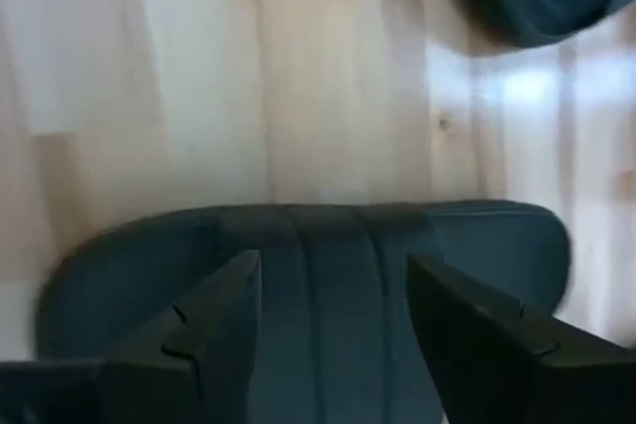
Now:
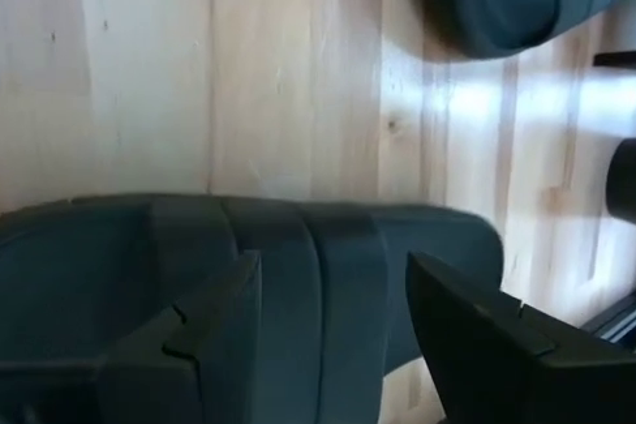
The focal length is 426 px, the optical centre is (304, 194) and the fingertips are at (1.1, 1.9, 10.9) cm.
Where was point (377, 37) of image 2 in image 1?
[420, 39]
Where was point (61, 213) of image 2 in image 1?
[151, 228]
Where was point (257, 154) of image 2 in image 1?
[313, 163]
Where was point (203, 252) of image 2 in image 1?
[273, 256]
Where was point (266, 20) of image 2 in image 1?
[311, 38]
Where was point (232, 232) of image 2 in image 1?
[297, 237]
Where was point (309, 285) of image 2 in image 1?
[370, 282]
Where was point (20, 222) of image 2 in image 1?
[119, 238]
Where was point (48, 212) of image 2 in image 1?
[141, 228]
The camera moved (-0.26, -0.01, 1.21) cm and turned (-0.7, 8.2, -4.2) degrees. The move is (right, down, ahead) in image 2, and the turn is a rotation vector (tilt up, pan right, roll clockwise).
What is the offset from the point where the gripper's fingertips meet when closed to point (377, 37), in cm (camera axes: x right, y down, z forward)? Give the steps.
In image 1: (420, 39)
Lens distortion: small
Corrected for the turn = (420, 39) rotated by (0.7, -8.2, 4.2) degrees = (368, 44)
Disparity in x = 368 − 377 = -9 px, too small to triangulate
Estimated depth ≈ 21.1 cm
Right of the camera = (x − centre x) × depth / focal length = (377 − 304) × 21.1 / 426 = 3.6 cm
Down from the camera = (y − centre y) × depth / focal length = (37 − 194) × 21.1 / 426 = -7.8 cm
From the fingertips = (right, down, depth) − fingertips = (3.6, -7.8, 21.1) − (1.1, 1.9, 10.9) = (2.5, -9.7, 10.2) cm
Is that point where the fingertips would close? no
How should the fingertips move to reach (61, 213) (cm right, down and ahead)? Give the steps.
In image 1: (151, 228)
Lens distortion: small
Corrected for the turn = (151, 228) rotated by (0.7, -8.2, 4.2) degrees = (76, 210)
Disparity in x = 76 − 61 = 15 px
Pixels from centre = 76 − 304 = -228 px
Depth = (focal length × move right − pixels from centre × move ahead) / disparity = (426 × (-0.26) − (-228) × 1.21) / 15 = (-110.76 − (-275.88)) / 15 = 165.12 / 15 = 11.0 cm
Right of the camera = (x − centre x) × depth / focal length = (61 − 304) × 11.0 / 426 = -6.3 cm
Down from the camera = (y − centre y) × depth / focal length = (213 − 194) × 11.0 / 426 = 0.5 cm
From the fingertips = (right, down, depth) − fingertips = (-6.3, 0.5, 11.0) − (1.1, 1.9, 10.9) = (-7.4, -1.4, 0.1) cm
Is that point where the fingertips would close? no
